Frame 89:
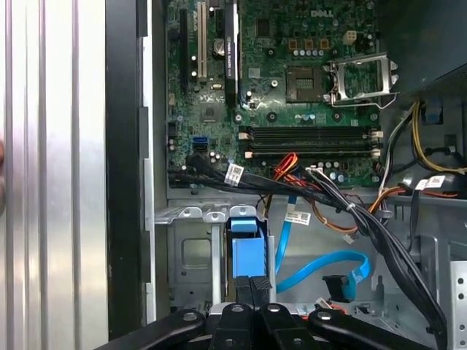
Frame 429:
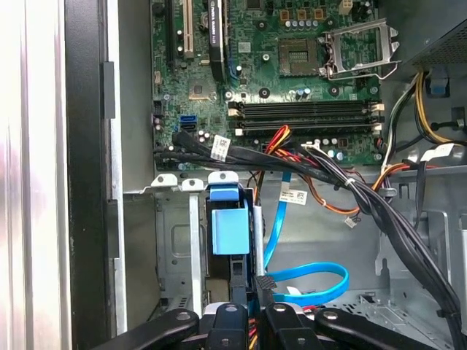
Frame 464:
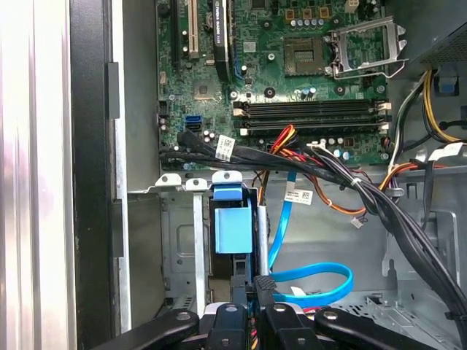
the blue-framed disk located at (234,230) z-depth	16.7 cm
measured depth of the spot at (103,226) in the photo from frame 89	34.5 cm
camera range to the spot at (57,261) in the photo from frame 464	32.9 cm
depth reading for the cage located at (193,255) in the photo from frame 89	34.0 cm
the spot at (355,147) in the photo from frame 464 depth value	30.5 cm
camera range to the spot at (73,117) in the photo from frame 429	15.2 cm
